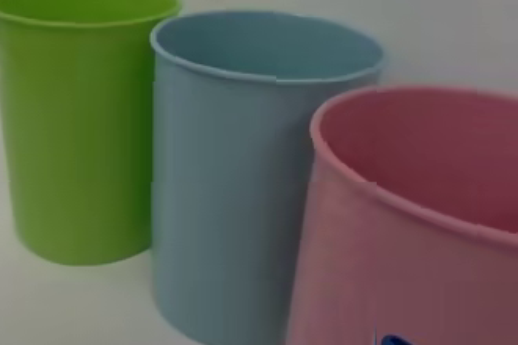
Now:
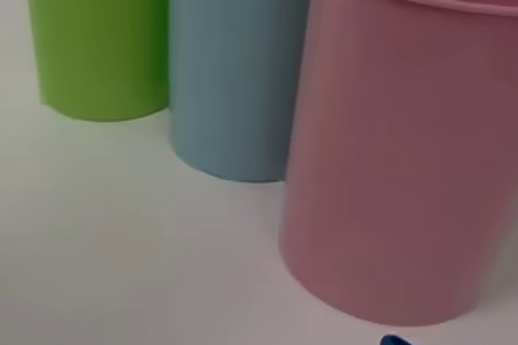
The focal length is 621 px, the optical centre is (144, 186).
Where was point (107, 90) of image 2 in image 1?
[85, 232]
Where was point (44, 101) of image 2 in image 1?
[19, 238]
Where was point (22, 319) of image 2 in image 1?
out of view
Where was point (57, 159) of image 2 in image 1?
[24, 313]
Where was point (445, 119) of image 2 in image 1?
out of view
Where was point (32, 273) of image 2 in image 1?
out of view
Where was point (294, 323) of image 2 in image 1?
out of view
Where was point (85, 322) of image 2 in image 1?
out of view
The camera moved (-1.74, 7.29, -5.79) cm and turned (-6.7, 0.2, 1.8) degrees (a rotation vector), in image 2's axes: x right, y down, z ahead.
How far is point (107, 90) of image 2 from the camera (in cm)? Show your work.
Match in image 1: (85, 232)
Lens distortion: small
Corrected for the turn = (85, 232) rotated by (6.7, -0.2, -1.8) degrees = (83, 161)
Disparity in y = 161 − 90 = 71 px
Pixels from centre = 161 − 186 = -25 px
Depth = (focal length × move down − pixels from centre × move ahead) / disparity = (621 × 7.29 − (-25) × (-5.79)) / 71 = (4527.09 − 144.75) / 71 = 4382.34 / 71 = 61.7 cm
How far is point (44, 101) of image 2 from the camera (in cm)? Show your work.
Match in image 1: (19, 238)
Lens distortion: small
Corrected for the turn = (19, 238) rotated by (6.7, -0.2, -1.8) degrees = (18, 169)
Disparity in y = 169 − 101 = 68 px
Pixels from centre = 169 − 186 = -17 px
Depth = (focal length × move down − pixels from centre × move ahead) / disparity = (621 × 7.29 − (-17) × (-5.79)) / 68 = (4527.09 − 98.43) / 68 = 4428.66 / 68 = 65.1 cm
